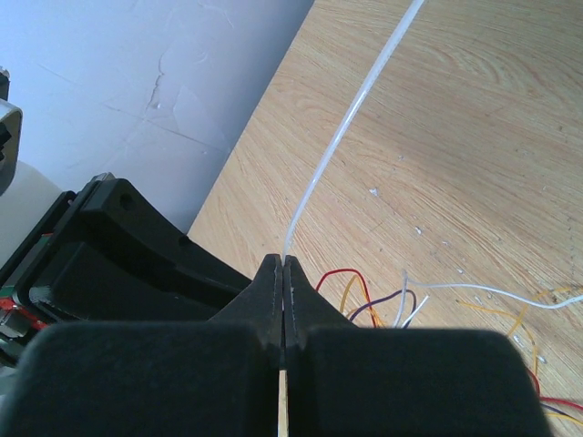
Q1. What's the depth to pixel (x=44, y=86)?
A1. ~0.483 meters

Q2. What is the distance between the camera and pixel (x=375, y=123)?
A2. ~0.391 meters

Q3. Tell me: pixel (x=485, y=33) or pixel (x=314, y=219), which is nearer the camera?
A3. pixel (x=485, y=33)

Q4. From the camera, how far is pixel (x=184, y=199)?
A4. ~0.698 meters

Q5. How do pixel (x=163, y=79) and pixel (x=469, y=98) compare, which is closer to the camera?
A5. pixel (x=469, y=98)

